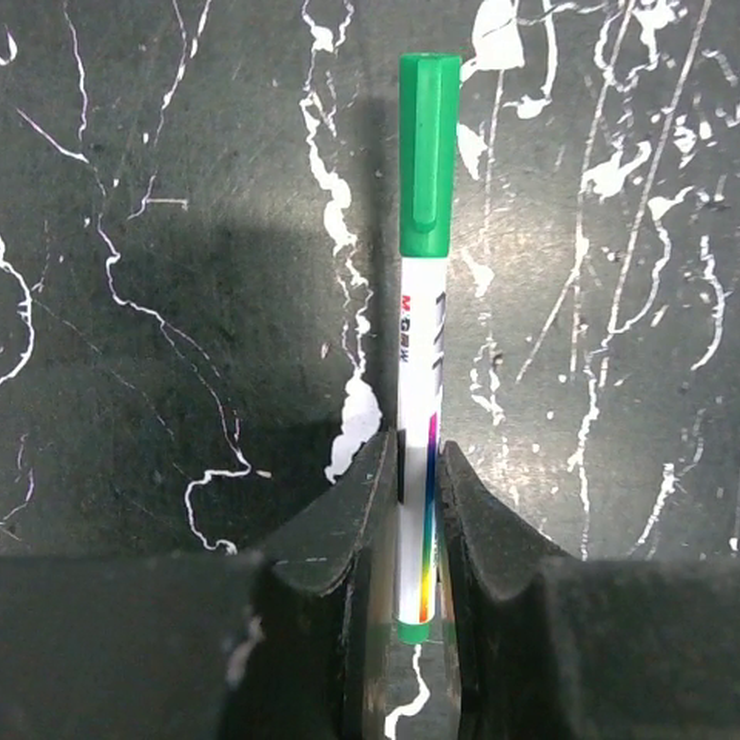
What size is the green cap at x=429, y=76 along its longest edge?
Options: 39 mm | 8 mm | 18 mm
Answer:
39 mm
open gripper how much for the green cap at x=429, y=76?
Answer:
11 mm
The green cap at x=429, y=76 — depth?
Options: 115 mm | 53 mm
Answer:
115 mm
